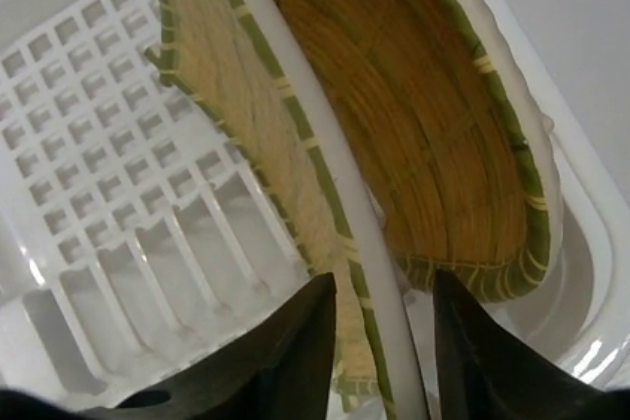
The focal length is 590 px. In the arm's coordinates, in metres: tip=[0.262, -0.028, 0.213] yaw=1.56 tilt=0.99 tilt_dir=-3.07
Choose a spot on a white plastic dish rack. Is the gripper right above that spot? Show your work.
White plastic dish rack: at (97, 226)
Where the gripper would land: (383, 285)
Offset right in the image ≈ -0.195 m
Offset up in the image ≈ 0.033 m
Image right, in the arm's axes = (cos(yaw), sin(yaw)) = (cos(1.56), sin(1.56)) = (0.011, 1.000)
Image up, in the arm's axes = (-sin(yaw), cos(yaw)) = (-1.000, 0.011)
Move = offset right × image right + offset up × image up = -0.195 × (0.011, 1.000) + 0.033 × (-1.000, 0.011) = (-0.035, -0.195) m
Goal = tip + move = (0.262, -0.028) + (-0.035, -0.195) = (0.227, -0.223) m
Distance to move = √((-0.035)² + (-0.195)²) = 0.198 m
Lined up (within 0.02 m)? 0.198 ≥ 0.02, so no
